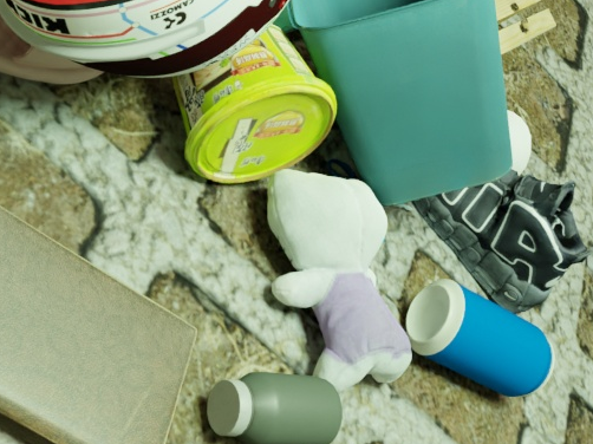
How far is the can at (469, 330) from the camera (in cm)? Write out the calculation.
Edge pixels: (409, 304), (549, 373)
Real size ≈ 15.6 cm
Apparent size = √((549 - 409)² + (373 - 304)²) = 156 px
Focal length ≈ 1080 px
Depth = focal length · real size / apparent size = 1080 · 15.6 / 156 = 108.0 cm
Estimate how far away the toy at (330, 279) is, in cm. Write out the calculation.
Edge pixels: (304, 171), (345, 390)
Real size ≈ 20.7 cm
Apparent size = √((345 - 304)² + (390 - 171)²) = 223 px
Depth = focal length · real size / apparent size = 1080 · 20.7 / 223 = 100.3 cm
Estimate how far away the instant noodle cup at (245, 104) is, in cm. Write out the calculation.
Edge pixels: (186, 161), (329, 84)
Real size ≈ 15.0 cm
Apparent size = √((329 - 186)² + (161 - 84)²) = 162 px
Depth = focal length · real size / apparent size = 1080 · 15.0 / 162 = 100.0 cm
